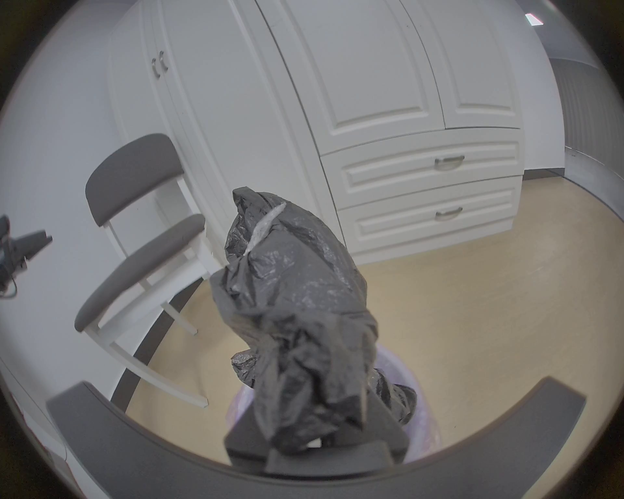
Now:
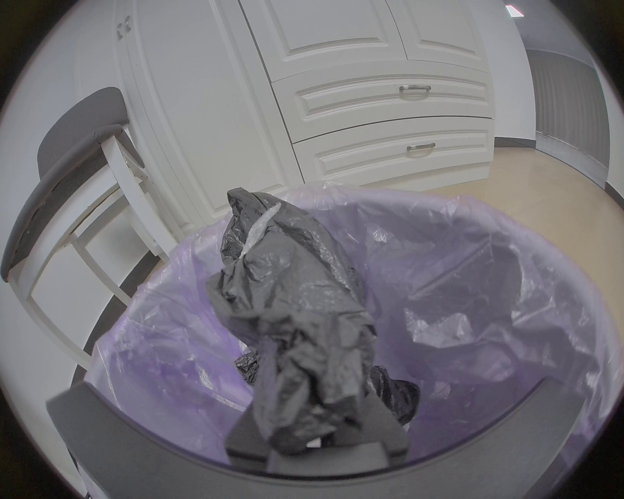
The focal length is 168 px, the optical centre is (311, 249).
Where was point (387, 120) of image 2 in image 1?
[421, 190]
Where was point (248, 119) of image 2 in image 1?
[299, 187]
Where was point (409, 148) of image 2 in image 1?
[438, 214]
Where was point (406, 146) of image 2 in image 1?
[436, 211]
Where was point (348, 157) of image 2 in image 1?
[384, 222]
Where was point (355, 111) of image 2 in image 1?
[393, 184]
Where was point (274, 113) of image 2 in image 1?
[322, 184]
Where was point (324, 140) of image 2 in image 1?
[364, 209]
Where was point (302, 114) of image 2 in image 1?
[346, 186]
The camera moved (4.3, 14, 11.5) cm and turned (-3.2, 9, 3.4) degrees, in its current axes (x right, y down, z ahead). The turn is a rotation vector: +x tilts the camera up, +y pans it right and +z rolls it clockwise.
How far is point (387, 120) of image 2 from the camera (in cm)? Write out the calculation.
Same point in image 1: (421, 190)
Lens distortion: too large to triangulate
Depth ≈ 39.0 cm
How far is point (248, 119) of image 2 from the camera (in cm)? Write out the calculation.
Same point in image 1: (299, 187)
Lens distortion: too large to triangulate
Depth ≈ 37.9 cm
